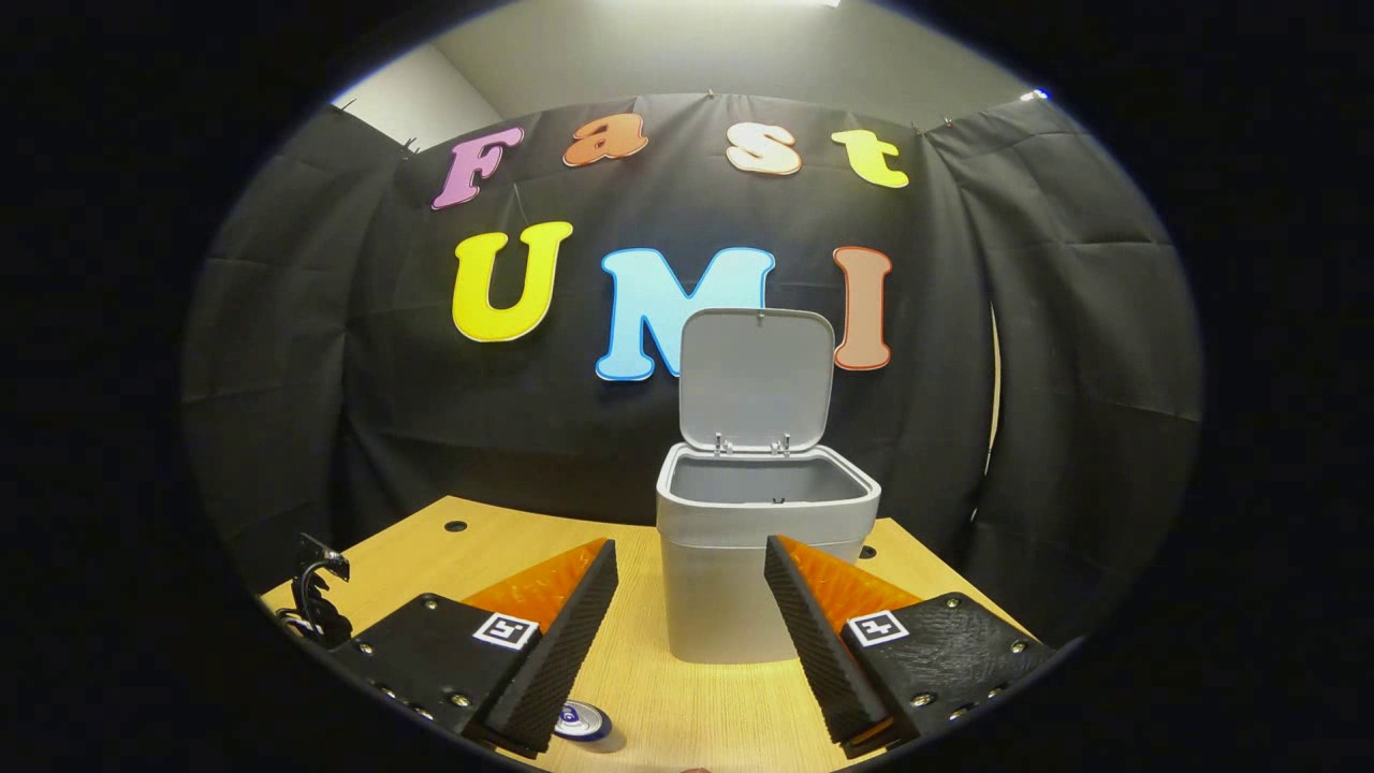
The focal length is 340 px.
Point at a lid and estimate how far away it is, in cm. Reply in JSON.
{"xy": [756, 350], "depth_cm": 41.5}
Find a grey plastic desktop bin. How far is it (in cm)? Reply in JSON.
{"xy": [756, 484], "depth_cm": 45.3}
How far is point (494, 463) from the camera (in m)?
0.68
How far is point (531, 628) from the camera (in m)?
0.06
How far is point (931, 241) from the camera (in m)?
0.63
